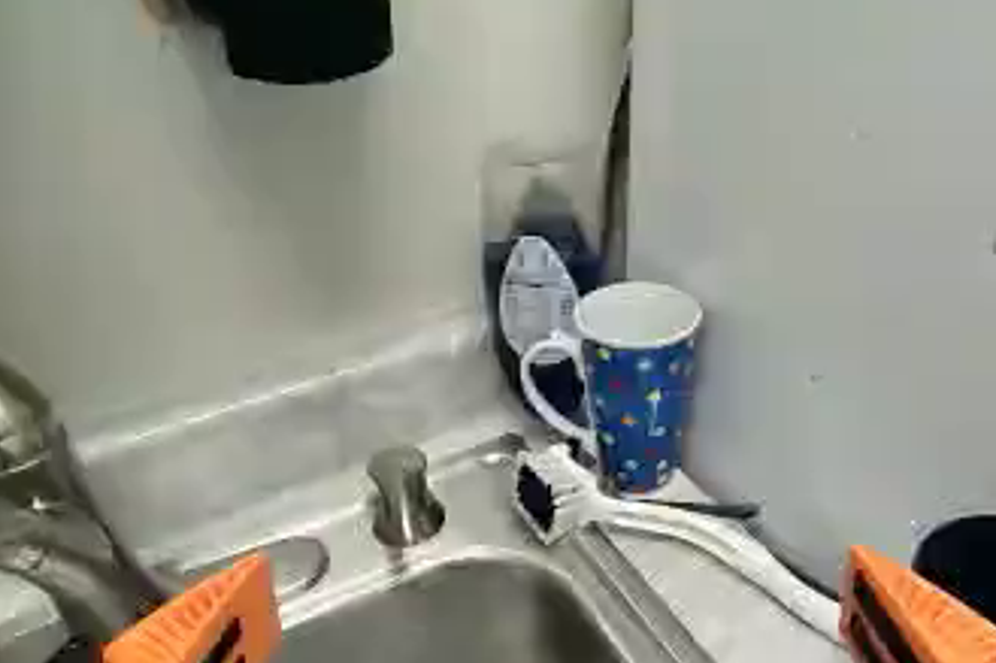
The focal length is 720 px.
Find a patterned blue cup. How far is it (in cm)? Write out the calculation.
Position in the image: (640, 398)
Endpoints: (576, 315), (683, 427)
Size in pixels = √((683 − 576)² + (427 − 315)²) = 155 px
True size ≈ 11.5 cm
Depth = focal length × true size / size in pixels = 720 × 11.5 / 155 = 53.4 cm
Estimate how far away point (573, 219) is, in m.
0.539
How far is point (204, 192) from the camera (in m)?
0.462
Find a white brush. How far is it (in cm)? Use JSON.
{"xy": [691, 525], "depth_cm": 50.5}
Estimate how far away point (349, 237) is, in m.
0.527
